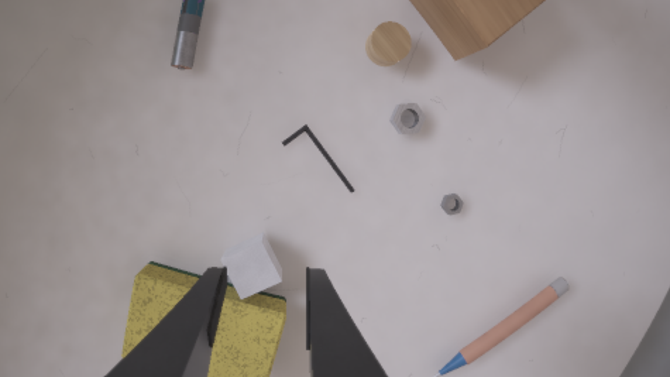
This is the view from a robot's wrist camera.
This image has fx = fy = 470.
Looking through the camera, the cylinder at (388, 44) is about 27.6 centimetres away.
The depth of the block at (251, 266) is 27.5 centimetres.
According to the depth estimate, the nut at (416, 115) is 29.7 centimetres from the camera.
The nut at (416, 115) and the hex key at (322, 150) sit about 6.5 centimetres from each other.
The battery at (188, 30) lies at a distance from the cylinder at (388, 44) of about 12.4 centimetres.
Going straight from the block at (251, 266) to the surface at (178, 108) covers 11.1 centimetres.
